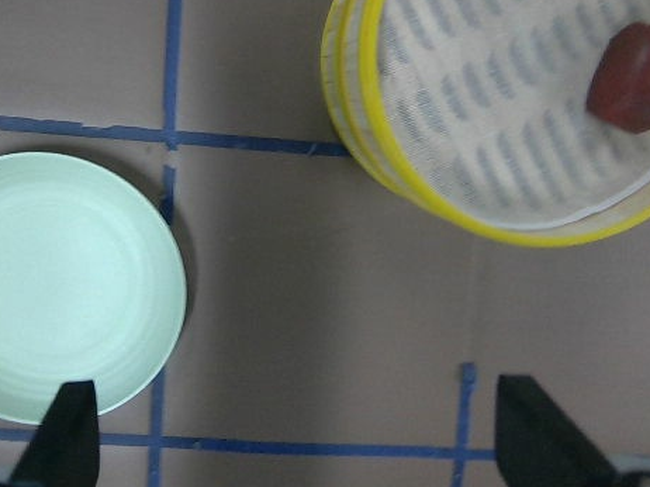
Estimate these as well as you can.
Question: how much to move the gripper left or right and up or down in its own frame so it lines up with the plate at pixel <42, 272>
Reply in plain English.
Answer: To line the gripper up with the plate at pixel <42, 272> in its own frame, it should move 16.3 cm to the left and 6.1 cm down.

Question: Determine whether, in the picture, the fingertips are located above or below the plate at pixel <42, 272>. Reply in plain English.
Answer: In the picture, the fingertips are below the plate at pixel <42, 272>.

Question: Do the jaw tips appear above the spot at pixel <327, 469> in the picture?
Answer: Yes.

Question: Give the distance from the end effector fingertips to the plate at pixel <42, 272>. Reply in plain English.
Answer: The Euclidean distance from the gripper fingertips to the plate at pixel <42, 272> is 36.4 cm.

